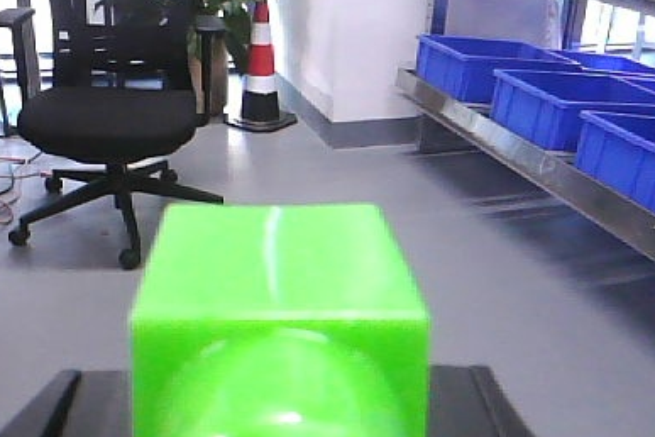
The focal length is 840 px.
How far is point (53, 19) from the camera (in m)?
2.521
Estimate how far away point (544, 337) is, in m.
2.059
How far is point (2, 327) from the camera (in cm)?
202.2
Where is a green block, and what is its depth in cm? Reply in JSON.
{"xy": [281, 322], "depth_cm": 8.6}
